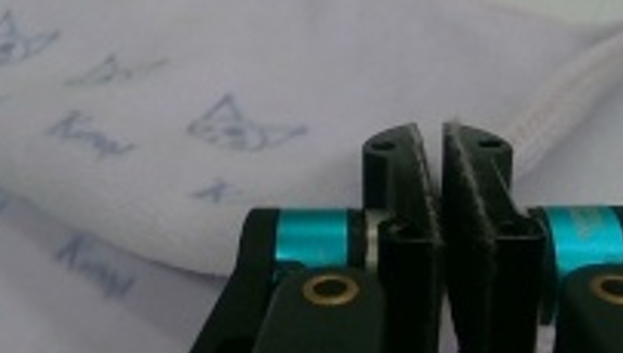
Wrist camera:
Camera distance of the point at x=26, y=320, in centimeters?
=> About 17.8 centimeters
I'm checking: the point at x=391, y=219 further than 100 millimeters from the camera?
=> No
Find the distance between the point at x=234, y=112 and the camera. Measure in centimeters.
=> About 19.0 centimeters
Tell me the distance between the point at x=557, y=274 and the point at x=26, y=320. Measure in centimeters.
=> About 14.5 centimeters
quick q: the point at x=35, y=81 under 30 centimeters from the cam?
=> Yes
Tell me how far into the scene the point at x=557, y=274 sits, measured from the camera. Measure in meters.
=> About 0.078 meters
